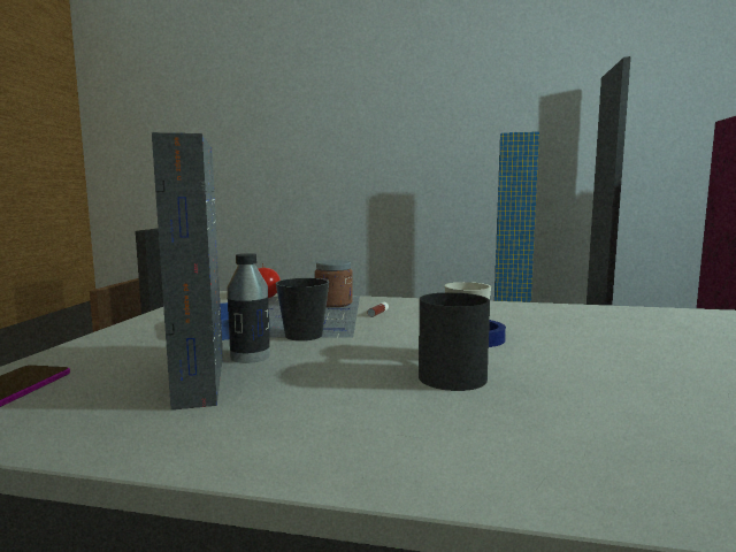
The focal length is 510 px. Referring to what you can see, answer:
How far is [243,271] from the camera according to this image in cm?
74.5

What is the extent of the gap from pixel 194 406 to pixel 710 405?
23.64 inches

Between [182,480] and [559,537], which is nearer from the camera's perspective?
[559,537]

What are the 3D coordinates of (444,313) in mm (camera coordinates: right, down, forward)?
(94, 46, 634)

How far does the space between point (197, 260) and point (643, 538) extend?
485 mm

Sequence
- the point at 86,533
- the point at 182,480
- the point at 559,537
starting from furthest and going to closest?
1. the point at 86,533
2. the point at 182,480
3. the point at 559,537

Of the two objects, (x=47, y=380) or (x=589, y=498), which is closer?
(x=589, y=498)

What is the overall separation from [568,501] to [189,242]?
17.64 inches

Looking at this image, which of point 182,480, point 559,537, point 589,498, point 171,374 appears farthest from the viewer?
point 171,374

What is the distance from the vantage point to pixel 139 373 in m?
0.715

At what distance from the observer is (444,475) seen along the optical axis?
454mm

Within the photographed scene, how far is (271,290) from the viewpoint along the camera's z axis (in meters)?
1.184

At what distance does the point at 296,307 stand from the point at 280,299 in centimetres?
3.6

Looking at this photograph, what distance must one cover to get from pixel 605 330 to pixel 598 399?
343 millimetres

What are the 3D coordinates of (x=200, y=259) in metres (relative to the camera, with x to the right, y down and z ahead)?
(-0.187, -0.019, 0.573)

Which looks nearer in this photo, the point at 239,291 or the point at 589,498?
the point at 589,498

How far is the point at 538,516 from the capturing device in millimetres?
396

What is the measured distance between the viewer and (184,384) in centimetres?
59.1

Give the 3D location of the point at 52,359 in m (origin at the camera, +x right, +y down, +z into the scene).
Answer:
(-0.476, 0.126, 0.775)

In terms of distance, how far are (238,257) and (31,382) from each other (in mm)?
306

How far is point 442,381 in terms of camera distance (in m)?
0.649

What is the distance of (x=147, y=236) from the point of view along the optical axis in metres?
2.591

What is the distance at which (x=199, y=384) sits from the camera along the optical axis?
59.5 centimetres
